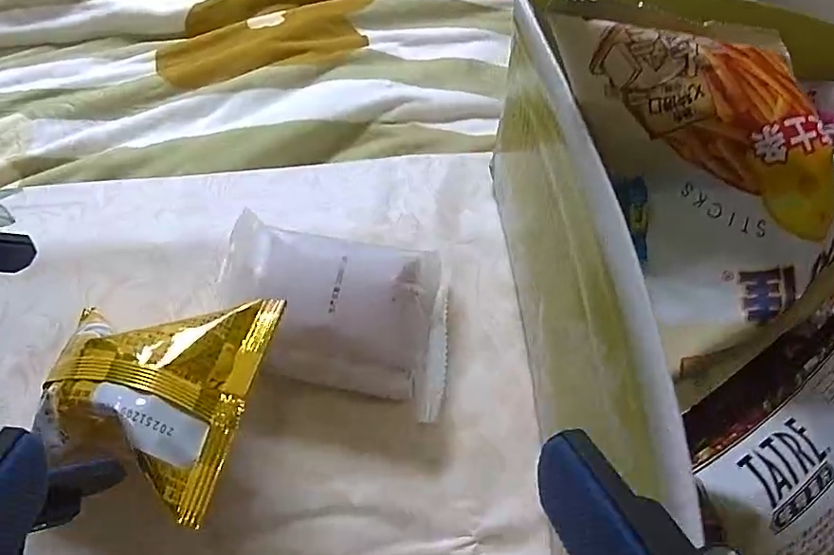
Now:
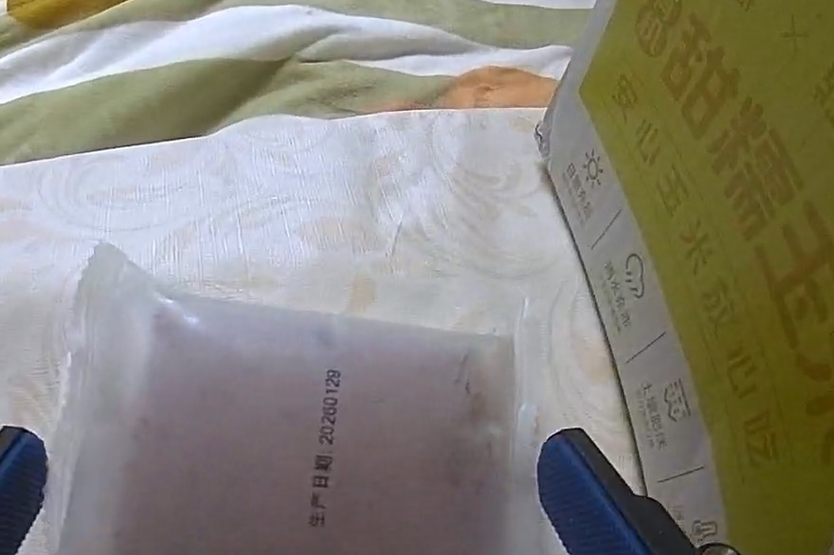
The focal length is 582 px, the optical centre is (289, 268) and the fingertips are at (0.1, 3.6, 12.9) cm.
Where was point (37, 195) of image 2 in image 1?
[209, 191]
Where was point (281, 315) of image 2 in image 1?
[328, 239]
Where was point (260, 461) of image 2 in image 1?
[309, 289]
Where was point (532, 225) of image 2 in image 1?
[480, 216]
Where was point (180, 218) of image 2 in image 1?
[285, 205]
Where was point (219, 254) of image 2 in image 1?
[304, 221]
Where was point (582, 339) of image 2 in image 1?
[498, 276]
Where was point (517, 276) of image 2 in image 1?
[466, 240]
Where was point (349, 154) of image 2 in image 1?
[380, 176]
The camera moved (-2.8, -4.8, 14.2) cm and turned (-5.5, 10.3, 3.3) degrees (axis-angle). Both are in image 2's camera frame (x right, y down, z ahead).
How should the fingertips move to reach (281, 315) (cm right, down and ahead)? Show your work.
In image 1: (328, 239)
Lens distortion: small
Without the rotation = (328, 239) rotated by (5.5, -10.3, -3.3) degrees = (219, 183)
Shift in y = 183 − 315 = -132 px
Pixels from centre = 183 − 268 = -85 px
Depth = (focal length × move down − pixels from centre × move ahead) / shift = (582 × (-4.8) − (-85) × 14.2) / (-132) = (-2793.6 − (-1207)) / (-132) = -1586.6 / (-132) = 12.0 cm
Right of the camera = (x − centre x) × depth / focal length = (281 − 289) × 12.0 / 582 = -0.2 cm
Down from the camera = (y − centre y) × depth / focal length = (315 − 268) × 12.0 / 582 = 1.0 cm
From the fingertips = (right, down, depth) − fingertips = (-0.2, 1.0, 12.0) − (0.1, 3.6, 12.9) = (-0.3, -2.6, -0.9) cm
If I closed now, would that point be between the fingertips? no
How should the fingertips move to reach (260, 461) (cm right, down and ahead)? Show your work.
In image 1: (309, 289)
Lens distortion: small
Without the rotation = (309, 289) rotated by (5.5, -10.3, -3.3) degrees = (203, 235)
Shift in y = 235 − 461 = -226 px
Pixels from centre = 235 − 268 = -33 px
Depth = (focal length × move down − pixels from centre × move ahead) / shift = (582 × (-4.8) − (-33) × 14.2) / (-226) = (-2793.6 − (-468.6)) / (-226) = -2325 / (-226) = 10.3 cm
Right of the camera ≈ -0.5 cm
Down from the camera ≈ 3.6 cm
From the fingertips = (right, down, depth) − fingertips = (-0.5, 3.6, 10.3) − (0.1, 3.6, 12.9) = (-0.6, 0.0, -2.6) cm
If I closed now, would that point be between the fingertips? maybe
